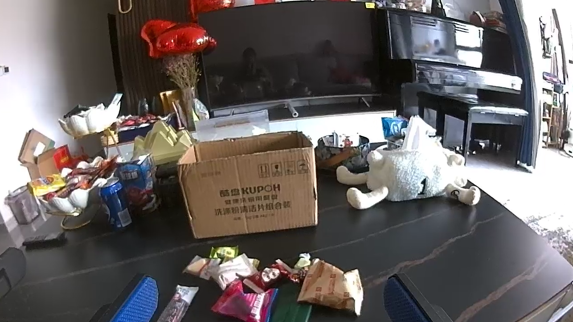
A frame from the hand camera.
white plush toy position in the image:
x=405, y=176
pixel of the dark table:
x=468, y=242
